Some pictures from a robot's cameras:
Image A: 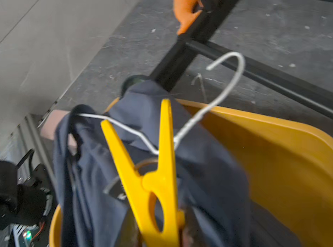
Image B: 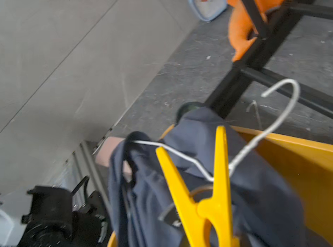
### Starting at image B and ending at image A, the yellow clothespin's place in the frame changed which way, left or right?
Left.

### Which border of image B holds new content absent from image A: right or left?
Left.

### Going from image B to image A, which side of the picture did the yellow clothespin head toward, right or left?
Left.

